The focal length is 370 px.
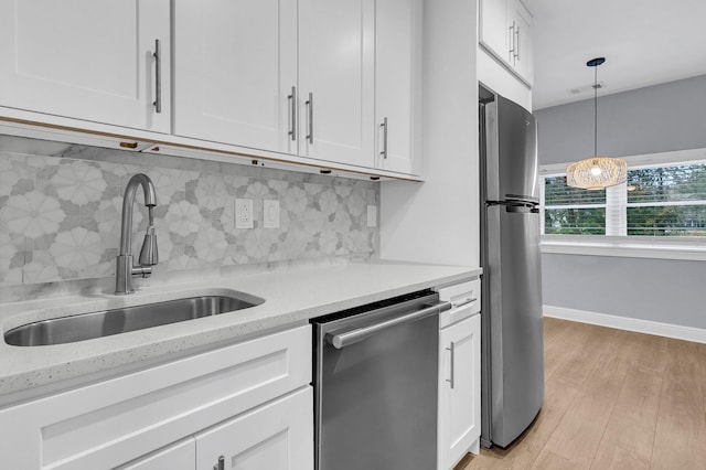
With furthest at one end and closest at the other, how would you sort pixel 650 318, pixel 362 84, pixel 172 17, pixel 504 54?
pixel 650 318 → pixel 504 54 → pixel 362 84 → pixel 172 17

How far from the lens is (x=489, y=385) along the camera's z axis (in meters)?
1.81

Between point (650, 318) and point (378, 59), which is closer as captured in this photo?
point (378, 59)

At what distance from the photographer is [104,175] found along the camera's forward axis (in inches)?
47.6

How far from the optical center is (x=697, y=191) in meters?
3.58

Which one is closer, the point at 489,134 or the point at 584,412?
the point at 489,134

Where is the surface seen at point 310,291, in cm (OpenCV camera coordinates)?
(-14, 19, 122)

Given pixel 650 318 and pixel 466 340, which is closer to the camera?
pixel 466 340

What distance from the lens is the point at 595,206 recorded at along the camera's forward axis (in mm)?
4172

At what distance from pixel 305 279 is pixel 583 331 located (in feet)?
11.7

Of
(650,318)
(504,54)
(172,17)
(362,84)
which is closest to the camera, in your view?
(172,17)

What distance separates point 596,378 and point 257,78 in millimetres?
2980

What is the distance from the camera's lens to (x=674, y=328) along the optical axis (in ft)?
11.8

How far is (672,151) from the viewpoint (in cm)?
360

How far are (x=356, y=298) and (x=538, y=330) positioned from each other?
4.96 ft

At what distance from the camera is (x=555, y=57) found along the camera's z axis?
10.4 ft

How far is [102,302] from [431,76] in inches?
71.4

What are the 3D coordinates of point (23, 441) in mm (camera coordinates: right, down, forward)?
(-516, 324, 578)

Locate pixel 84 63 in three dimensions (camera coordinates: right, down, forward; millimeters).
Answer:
(-670, -428, 921)

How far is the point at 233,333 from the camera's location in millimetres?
816

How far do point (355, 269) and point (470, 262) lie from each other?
1.89ft

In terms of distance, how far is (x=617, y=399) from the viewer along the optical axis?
2357mm

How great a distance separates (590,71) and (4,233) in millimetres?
4273
